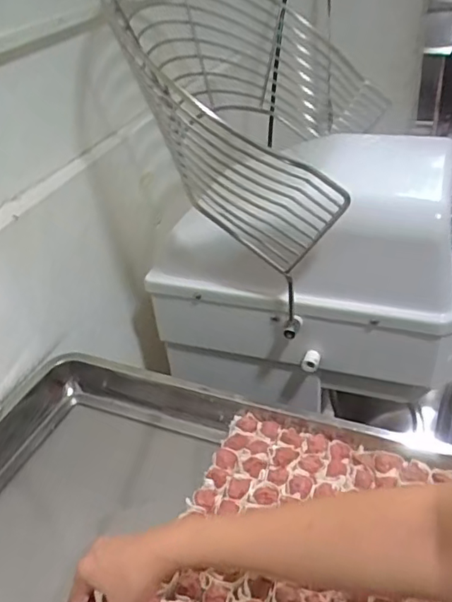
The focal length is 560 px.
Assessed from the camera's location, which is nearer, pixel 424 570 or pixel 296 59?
pixel 424 570

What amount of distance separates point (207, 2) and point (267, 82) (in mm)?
187

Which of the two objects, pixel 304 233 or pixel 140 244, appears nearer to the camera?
pixel 304 233

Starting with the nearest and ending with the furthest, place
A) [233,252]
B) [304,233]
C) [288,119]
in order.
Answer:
[304,233]
[233,252]
[288,119]

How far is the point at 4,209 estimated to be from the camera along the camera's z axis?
2.369ft

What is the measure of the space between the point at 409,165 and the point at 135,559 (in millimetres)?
774

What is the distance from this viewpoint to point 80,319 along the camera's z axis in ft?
2.750

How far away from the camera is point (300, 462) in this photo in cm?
61.7

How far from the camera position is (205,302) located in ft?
2.806

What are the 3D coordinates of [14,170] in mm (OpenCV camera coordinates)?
(-276, -170, 730)

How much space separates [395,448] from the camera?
0.614 m

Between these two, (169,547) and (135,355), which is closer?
(169,547)

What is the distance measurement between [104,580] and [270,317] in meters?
0.457

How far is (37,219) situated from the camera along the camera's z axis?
774mm

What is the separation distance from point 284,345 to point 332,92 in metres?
0.468

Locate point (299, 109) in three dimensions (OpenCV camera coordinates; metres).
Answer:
(0.136, -0.352, 1.025)

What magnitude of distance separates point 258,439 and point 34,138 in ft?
1.635

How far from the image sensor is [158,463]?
69.2 centimetres

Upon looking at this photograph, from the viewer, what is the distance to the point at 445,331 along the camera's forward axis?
28.91 inches

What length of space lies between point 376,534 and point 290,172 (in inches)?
16.29

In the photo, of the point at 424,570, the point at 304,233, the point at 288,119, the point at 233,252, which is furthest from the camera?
the point at 288,119

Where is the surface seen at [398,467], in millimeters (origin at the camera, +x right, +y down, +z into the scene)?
(185, 178, 592)

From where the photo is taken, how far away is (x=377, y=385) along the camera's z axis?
2.752ft
